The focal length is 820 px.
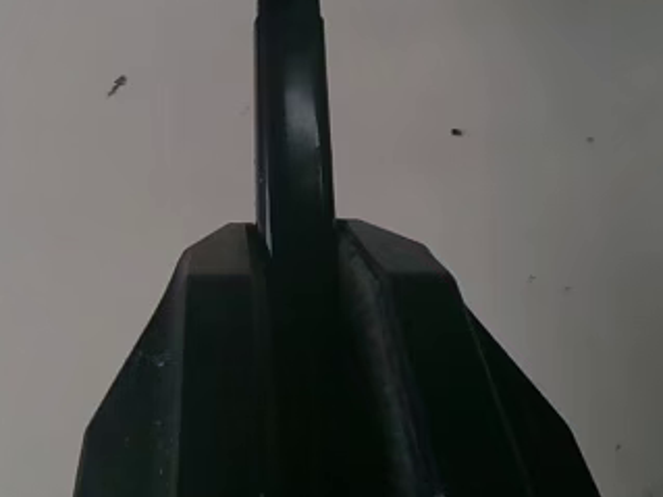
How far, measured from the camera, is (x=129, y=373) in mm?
70

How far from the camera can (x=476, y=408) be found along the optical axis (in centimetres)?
6.7

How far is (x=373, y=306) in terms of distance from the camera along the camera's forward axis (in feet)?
0.25

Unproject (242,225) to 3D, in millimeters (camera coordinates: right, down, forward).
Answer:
(-10, -3, 95)

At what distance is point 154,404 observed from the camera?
0.215 feet

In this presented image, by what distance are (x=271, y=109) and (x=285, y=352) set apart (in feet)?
0.10

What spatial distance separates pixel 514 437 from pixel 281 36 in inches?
2.29

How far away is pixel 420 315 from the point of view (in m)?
0.07

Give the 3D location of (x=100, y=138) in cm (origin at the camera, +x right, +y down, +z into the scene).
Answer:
(-4.8, -2.3, 16.5)

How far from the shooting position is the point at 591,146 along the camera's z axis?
0.16m

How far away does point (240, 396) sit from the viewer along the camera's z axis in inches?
2.56

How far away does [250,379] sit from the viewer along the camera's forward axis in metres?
0.07

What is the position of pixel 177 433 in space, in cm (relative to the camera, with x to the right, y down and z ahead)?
(-1.2, 1.4, 6.2)

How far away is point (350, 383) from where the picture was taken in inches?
3.17
